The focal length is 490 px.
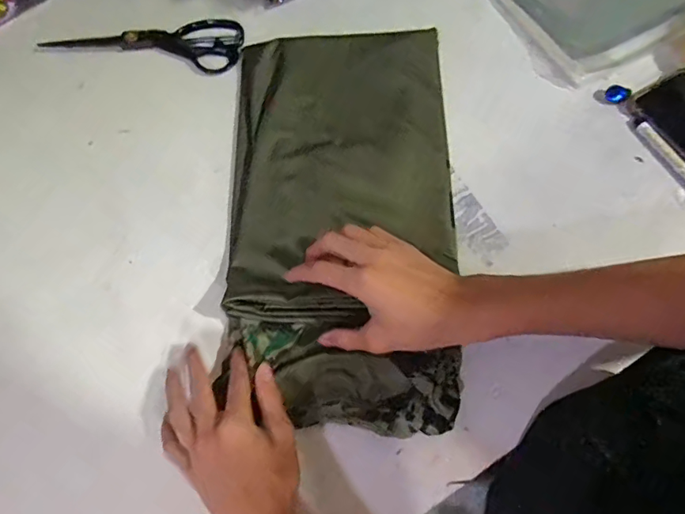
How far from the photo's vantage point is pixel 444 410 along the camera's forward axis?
0.396 m

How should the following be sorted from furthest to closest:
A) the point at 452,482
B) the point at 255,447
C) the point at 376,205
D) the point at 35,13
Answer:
the point at 35,13
the point at 376,205
the point at 452,482
the point at 255,447

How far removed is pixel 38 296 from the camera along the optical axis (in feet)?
1.646

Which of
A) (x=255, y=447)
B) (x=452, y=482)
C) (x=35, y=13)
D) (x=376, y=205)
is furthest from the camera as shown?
(x=35, y=13)

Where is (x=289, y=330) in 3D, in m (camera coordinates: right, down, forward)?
(-0.048, 0.068, 0.446)

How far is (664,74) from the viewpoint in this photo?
522 millimetres

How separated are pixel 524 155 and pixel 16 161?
0.550m

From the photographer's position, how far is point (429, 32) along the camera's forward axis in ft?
1.826

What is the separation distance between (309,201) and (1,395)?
1.164 ft

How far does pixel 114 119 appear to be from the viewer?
554 millimetres

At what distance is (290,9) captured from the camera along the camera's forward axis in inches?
23.23

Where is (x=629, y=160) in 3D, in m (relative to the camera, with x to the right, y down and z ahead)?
(0.293, -0.098, 0.499)

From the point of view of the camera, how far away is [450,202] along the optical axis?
0.482 meters

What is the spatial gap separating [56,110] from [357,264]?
0.417 m

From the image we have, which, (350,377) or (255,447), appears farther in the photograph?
(350,377)

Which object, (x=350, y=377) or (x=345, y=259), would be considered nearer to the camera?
(x=345, y=259)

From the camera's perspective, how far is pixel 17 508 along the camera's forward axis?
1.436ft

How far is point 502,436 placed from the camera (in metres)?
0.419

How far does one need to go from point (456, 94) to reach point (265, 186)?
234 mm

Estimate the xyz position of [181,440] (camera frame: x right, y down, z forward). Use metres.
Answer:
(-0.129, 0.147, 0.392)

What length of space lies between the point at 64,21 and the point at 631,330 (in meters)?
0.691

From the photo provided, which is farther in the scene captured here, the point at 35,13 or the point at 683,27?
the point at 35,13

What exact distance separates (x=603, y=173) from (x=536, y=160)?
69 mm
